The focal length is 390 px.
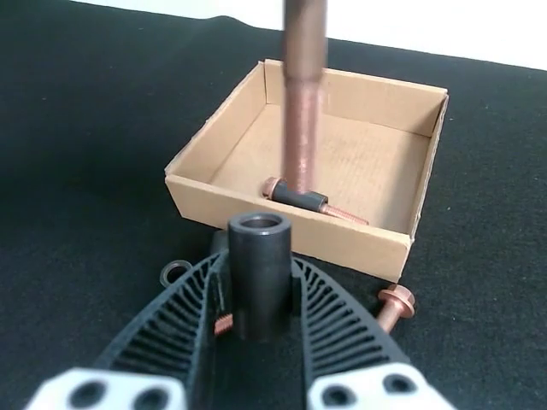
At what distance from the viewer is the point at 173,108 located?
1.198ft

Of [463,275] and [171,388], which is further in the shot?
[463,275]

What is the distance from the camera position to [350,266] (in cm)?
23.8

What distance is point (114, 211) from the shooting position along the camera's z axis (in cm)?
28.8

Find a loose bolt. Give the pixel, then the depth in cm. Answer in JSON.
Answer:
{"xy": [393, 304], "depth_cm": 21.4}

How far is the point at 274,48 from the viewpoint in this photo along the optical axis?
1.382 ft

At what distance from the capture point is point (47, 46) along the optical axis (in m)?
0.472

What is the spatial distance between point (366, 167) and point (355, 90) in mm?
65

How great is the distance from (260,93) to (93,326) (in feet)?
0.714

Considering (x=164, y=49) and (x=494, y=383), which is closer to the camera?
(x=494, y=383)

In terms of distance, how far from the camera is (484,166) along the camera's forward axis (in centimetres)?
28.5

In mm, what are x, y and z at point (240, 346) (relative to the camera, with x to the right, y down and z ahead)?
(-16, 81, 215)

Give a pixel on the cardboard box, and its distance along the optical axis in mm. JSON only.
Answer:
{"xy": [214, 205], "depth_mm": 240}

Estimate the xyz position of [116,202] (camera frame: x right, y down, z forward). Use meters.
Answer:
(-0.115, 0.002, 0.294)

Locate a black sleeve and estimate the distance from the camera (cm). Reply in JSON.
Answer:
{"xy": [259, 286], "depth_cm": 11.5}

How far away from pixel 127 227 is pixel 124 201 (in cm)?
2.6

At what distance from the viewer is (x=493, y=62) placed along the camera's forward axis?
1.227ft

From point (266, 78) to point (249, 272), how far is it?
0.815 ft

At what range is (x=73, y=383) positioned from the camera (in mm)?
73

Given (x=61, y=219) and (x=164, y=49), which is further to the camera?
(x=164, y=49)
